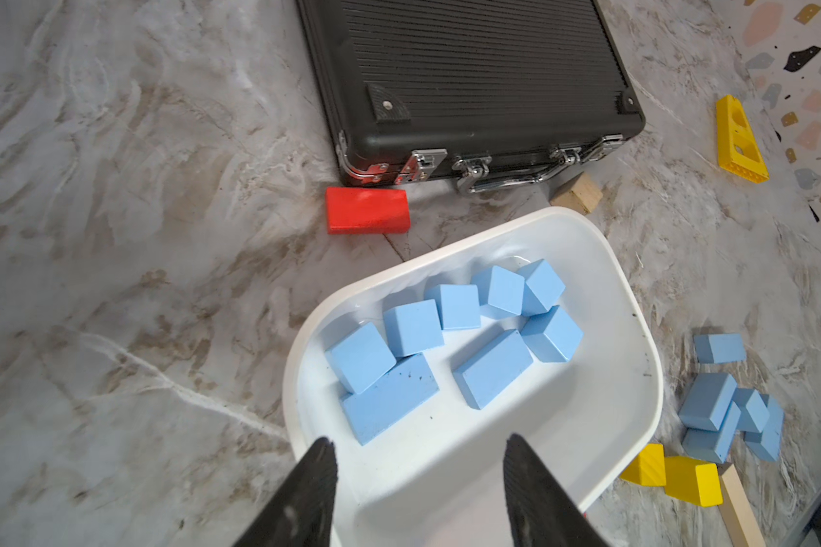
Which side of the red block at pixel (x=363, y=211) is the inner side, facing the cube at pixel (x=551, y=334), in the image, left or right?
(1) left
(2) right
(2) right
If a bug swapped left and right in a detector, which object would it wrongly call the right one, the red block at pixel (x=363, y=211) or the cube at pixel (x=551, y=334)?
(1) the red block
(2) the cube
(1) the red block
